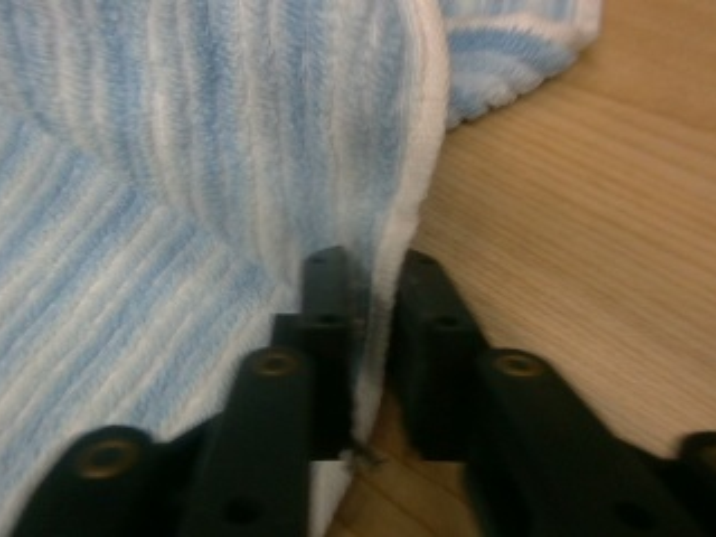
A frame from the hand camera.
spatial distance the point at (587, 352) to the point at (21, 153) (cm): 15
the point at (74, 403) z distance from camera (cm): 9
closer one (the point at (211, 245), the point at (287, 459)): point at (287, 459)
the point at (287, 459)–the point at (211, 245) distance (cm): 7
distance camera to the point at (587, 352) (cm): 12
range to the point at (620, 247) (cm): 13
